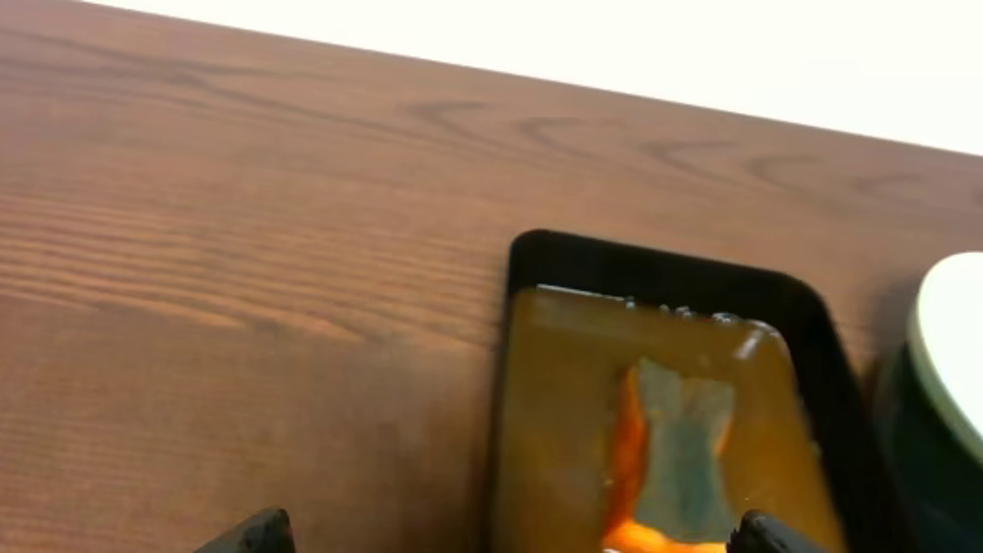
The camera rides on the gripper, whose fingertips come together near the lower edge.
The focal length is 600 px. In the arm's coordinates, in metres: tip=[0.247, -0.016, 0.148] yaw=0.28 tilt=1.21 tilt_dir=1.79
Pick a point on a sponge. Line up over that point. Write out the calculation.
Sponge: at (674, 456)
Going straight down, the gripper lands: below the picture
Gap right in the picture: about 0.105 m
Gap up in the picture: about 0.112 m
Picture right, in the arm's axes = (cos(yaw), sin(yaw)) = (cos(0.28), sin(0.28)) = (0.961, 0.276)
Picture up, in the arm's axes = (-sin(yaw), cos(yaw)) = (-0.276, 0.961)
Move = gap right * picture right + gap up * picture up = 0.105 * (0.961, 0.276) + 0.112 * (-0.276, 0.961) = (0.070, 0.137) m
Goal = tip + move = (0.247, -0.016) + (0.070, 0.137) = (0.317, 0.121) m
Distance to move = sqrt(0.070^2 + 0.137^2) = 0.154 m
Already lined up (within 0.02 m)? 0.154 >= 0.02, so no
